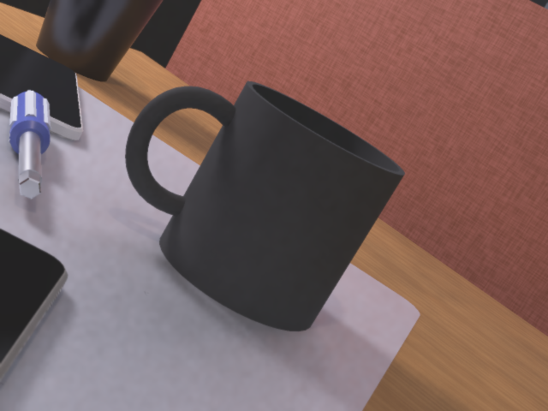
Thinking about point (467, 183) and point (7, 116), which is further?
point (467, 183)

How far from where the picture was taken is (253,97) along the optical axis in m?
0.372

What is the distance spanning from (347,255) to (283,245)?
3.5cm

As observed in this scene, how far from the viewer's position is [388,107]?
83.1 centimetres

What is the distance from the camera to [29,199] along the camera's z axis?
366 millimetres

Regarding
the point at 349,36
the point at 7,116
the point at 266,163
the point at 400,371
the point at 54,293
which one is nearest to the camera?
the point at 54,293

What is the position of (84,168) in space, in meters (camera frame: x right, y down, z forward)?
(-0.098, -0.019, 0.445)

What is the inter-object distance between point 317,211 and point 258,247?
30 millimetres

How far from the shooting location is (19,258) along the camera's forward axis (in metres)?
0.290

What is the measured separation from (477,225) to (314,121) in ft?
1.270

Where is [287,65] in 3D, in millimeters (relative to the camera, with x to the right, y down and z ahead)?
(14, -145, 889)

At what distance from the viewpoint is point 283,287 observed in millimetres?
374

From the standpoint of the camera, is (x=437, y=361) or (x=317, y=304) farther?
(x=437, y=361)

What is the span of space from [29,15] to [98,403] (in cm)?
57.3

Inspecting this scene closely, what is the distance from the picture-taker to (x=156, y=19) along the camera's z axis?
3393 millimetres

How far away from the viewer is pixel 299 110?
43.1 cm

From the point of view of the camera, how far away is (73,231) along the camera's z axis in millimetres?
359
